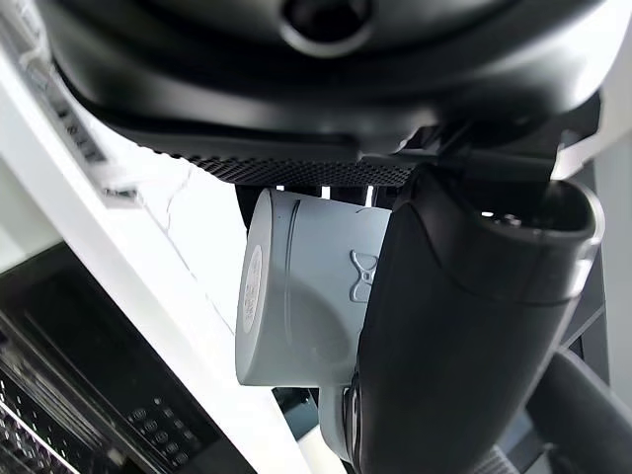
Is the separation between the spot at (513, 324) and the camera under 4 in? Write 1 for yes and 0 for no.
1
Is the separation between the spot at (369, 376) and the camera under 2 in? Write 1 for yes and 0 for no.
0
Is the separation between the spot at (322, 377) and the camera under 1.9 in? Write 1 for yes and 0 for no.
0
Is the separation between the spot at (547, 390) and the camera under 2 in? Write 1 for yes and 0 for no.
0
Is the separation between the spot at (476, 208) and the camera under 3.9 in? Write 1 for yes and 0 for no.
1
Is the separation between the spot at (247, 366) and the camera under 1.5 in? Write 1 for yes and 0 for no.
0
